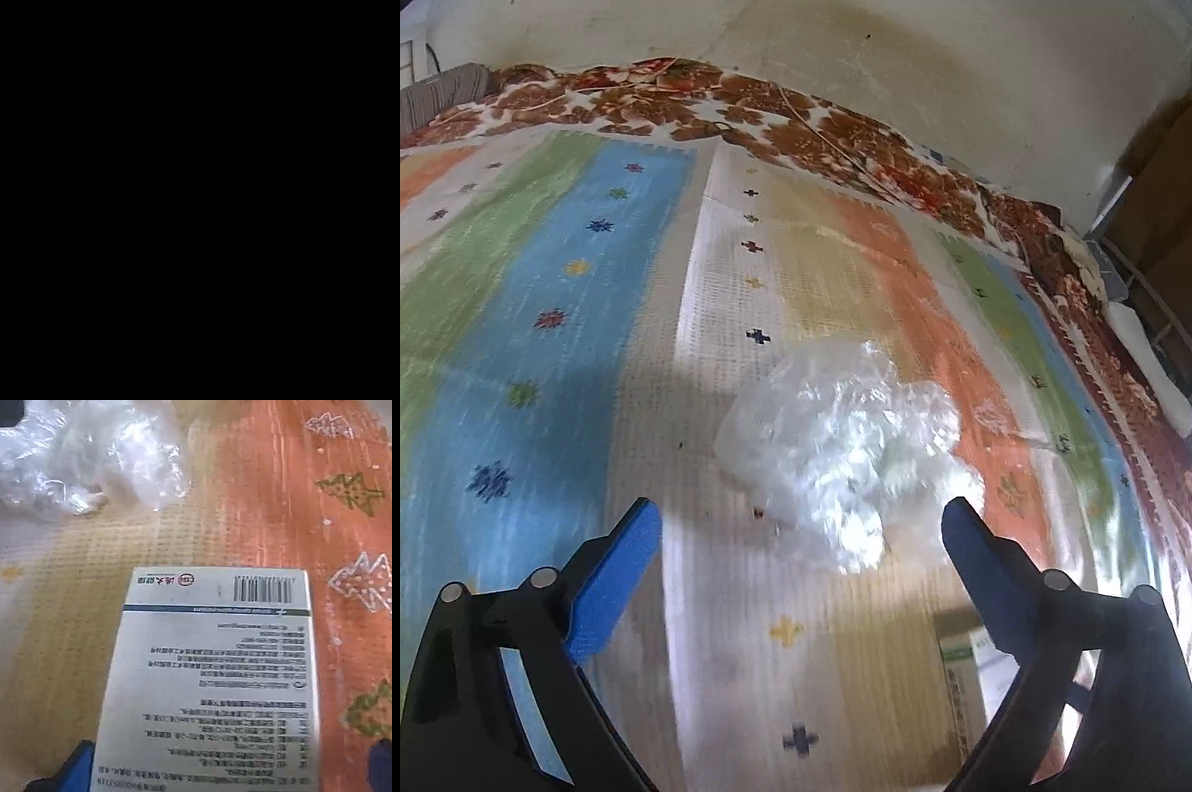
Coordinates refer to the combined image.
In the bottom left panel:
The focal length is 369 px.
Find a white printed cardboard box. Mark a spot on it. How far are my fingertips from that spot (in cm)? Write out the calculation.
Where the fingertips would meet: at (238, 748), depth ≈ 12.9 cm
White printed cardboard box: at (216, 700), depth ≈ 10.9 cm
Ahead = object depth − fingertip depth = 10.9 − 12.9 = -2.0 cm
Right of the fingertips ≈ -0.7 cm
Down from the fingertips ≈ -2.1 cm
Distance = √(ahead² + right² + down²) = √((-2.0)² + (-0.7)² + (-2.1)²) = 3.0 cm
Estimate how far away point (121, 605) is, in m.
0.162
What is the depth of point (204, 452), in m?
0.214
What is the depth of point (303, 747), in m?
0.100
